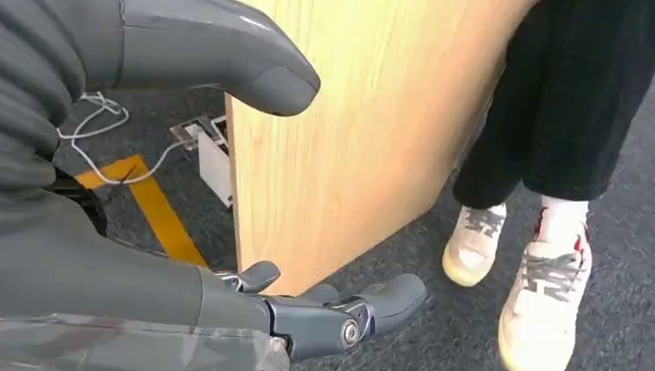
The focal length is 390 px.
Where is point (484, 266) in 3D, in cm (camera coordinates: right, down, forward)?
(34.7, 17.8, 86.6)

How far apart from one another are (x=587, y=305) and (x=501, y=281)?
218 mm

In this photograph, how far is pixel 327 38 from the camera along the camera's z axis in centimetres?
40.0

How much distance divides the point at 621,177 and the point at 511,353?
1.00 m

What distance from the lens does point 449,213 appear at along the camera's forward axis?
1038 mm

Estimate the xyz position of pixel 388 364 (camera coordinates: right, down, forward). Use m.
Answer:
(0.117, 0.347, 0.756)

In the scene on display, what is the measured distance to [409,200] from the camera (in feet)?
2.90

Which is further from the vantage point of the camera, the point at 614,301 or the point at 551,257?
the point at 614,301

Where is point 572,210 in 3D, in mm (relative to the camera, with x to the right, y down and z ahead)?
(373, 38, 595)

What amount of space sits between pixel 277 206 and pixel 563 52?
471 mm

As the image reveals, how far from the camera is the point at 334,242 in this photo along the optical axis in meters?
0.76

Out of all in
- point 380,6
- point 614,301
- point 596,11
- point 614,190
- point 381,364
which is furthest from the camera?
point 614,190

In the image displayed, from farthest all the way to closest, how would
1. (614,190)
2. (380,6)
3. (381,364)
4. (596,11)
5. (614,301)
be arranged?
(614,190) > (614,301) > (381,364) > (596,11) > (380,6)

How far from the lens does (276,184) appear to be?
511 millimetres

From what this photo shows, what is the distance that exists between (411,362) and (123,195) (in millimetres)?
723

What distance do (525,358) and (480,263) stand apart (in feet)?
0.91

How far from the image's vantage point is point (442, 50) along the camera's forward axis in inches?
22.17

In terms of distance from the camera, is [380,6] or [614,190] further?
[614,190]

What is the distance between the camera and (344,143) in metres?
0.55

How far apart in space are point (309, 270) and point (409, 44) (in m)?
0.46

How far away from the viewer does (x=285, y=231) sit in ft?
1.99

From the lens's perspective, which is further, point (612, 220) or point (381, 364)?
point (612, 220)

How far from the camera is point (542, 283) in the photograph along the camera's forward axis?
0.61 m
